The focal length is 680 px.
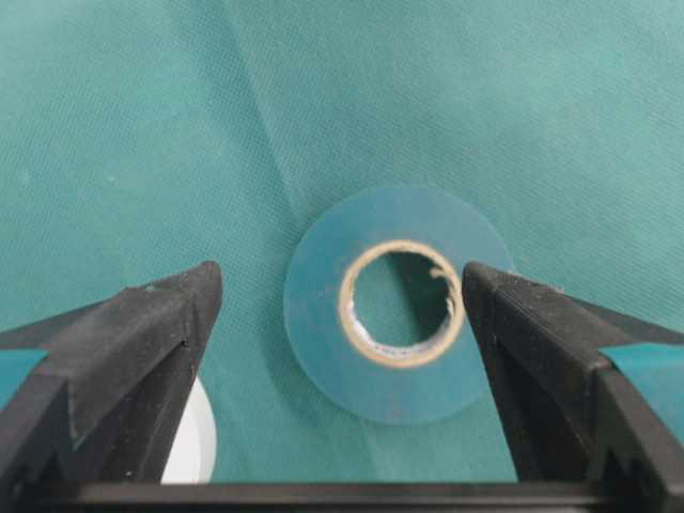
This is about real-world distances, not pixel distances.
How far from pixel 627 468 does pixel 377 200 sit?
5.77 inches

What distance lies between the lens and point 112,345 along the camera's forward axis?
0.104 metres

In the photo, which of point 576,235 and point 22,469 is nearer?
point 22,469

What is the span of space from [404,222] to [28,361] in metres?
0.148

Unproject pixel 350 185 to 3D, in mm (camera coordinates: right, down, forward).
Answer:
(6, -22, 230)

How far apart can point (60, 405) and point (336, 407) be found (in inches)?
5.79

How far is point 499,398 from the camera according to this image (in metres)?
0.141

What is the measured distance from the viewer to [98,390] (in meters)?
0.098

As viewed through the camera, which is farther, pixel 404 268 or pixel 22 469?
pixel 404 268

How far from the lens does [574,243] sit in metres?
0.223

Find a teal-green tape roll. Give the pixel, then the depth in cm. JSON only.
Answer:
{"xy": [401, 378], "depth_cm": 22.1}

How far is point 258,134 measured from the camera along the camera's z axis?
0.765 ft

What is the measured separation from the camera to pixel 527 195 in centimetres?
22.5

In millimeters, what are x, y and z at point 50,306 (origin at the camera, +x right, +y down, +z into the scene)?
(-100, 19, 239)

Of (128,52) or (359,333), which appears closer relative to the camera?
(359,333)

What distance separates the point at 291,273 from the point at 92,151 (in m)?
0.084

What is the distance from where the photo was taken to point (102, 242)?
23.8 centimetres

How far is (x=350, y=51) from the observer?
0.231 metres
